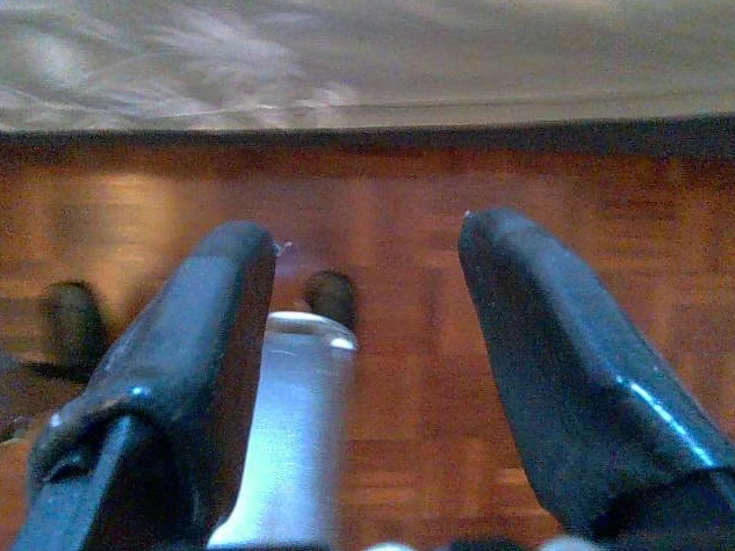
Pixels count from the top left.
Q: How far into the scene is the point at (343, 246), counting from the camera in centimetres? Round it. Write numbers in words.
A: sixty-seven centimetres
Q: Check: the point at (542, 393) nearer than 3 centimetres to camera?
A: no
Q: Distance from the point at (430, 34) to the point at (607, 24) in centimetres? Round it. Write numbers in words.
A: twelve centimetres
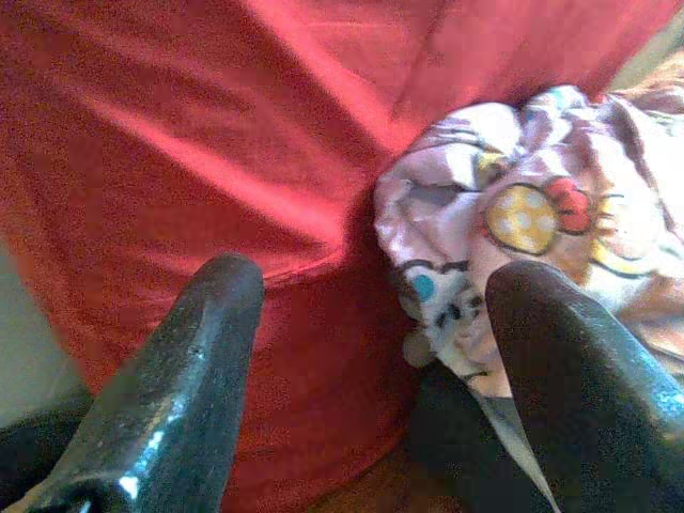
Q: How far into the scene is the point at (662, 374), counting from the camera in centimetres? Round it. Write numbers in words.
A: six centimetres
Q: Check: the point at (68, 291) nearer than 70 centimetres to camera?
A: yes
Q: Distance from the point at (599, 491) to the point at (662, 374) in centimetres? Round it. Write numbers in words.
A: two centimetres
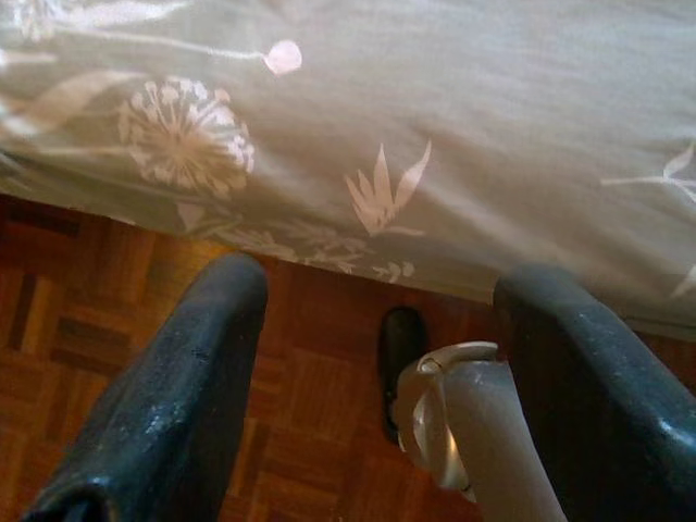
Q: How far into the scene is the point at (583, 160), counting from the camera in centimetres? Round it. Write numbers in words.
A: twenty-two centimetres
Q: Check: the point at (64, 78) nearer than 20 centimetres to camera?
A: no
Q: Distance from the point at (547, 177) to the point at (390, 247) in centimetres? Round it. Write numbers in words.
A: nine centimetres
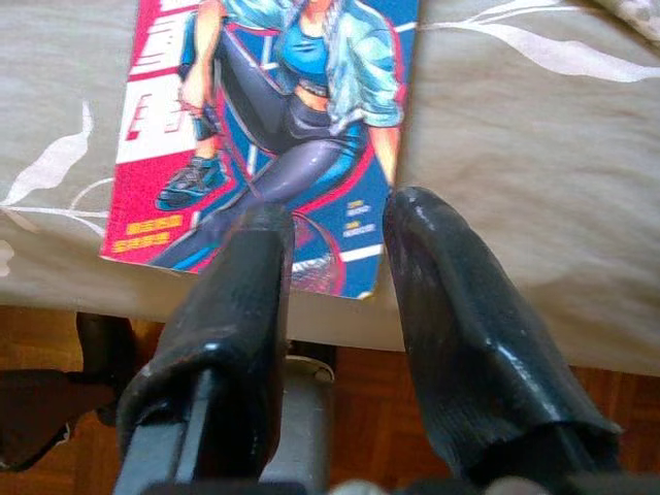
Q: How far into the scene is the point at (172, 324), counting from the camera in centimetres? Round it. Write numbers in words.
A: six centimetres
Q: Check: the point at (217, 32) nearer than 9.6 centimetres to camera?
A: no
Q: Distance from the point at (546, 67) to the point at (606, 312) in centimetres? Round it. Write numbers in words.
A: thirteen centimetres
